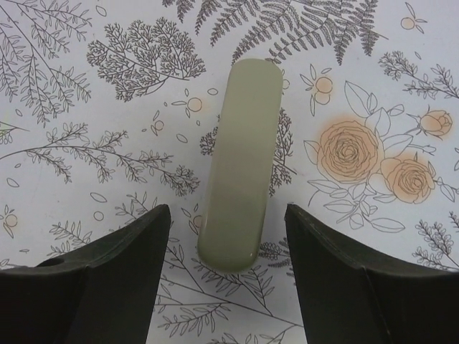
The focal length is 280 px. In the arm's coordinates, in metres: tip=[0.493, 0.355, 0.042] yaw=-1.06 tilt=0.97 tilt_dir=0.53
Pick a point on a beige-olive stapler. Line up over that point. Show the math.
Beige-olive stapler: pixel (240, 165)
Spot straight below the gripper: (227, 211)
Gap right in the picture ≈ 0.006 m
Gap up in the picture ≈ 0.022 m
Picture right, in the arm's axes = (cos(yaw), sin(yaw)) = (cos(-1.06), sin(-1.06)) = (0.489, -0.872)
Picture up, in the arm's axes = (-sin(yaw), cos(yaw)) = (0.872, 0.489)
Move = gap right × picture right + gap up × picture up = 0.006 × (0.489, -0.872) + 0.022 × (0.872, 0.489) = (0.022, 0.006) m
New position = tip + move = (0.493, 0.355) + (0.022, 0.006) = (0.515, 0.361) m
Distance to move = √(0.022² + 0.006²) = 0.023 m
Lined up before the move (within 0.02 m)? 0.023 ≥ 0.02, so no
